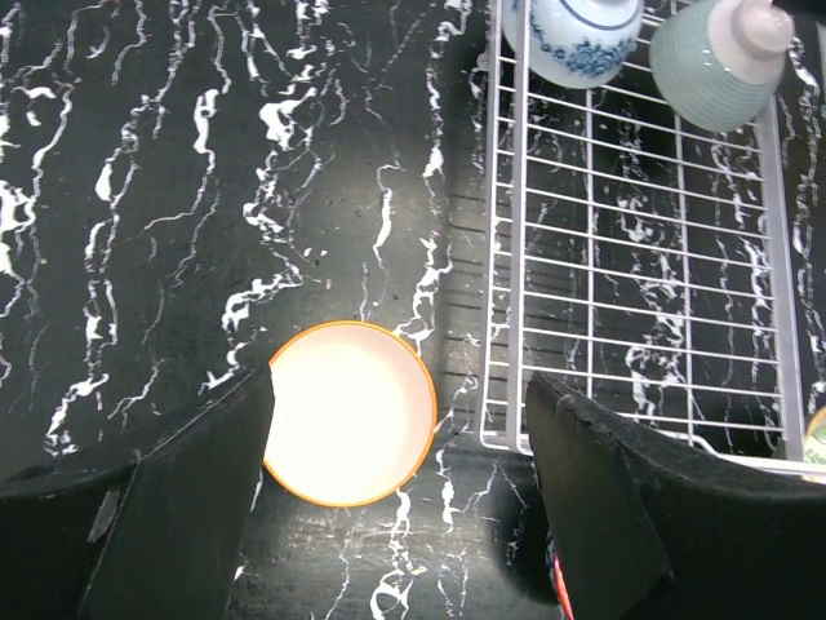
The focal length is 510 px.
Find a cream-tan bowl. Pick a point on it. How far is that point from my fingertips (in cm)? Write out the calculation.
Where the fingertips would meet: pixel (397, 377), depth: about 14.9 cm
Cream-tan bowl: pixel (354, 413), depth: about 33.7 cm
Forward = object depth - fingertip depth = 33.7 - 14.9 = 18.8 cm
Right of the fingertips: about -3.1 cm
Down from the fingertips: about 4.8 cm
Distance = sqrt(forward^2 + right^2 + down^2) = sqrt(18.8^2 + (-3.1)^2 + 4.8^2) = 19.6 cm
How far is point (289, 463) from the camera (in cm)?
29.9
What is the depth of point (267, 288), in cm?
36.0
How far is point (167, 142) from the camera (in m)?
0.361
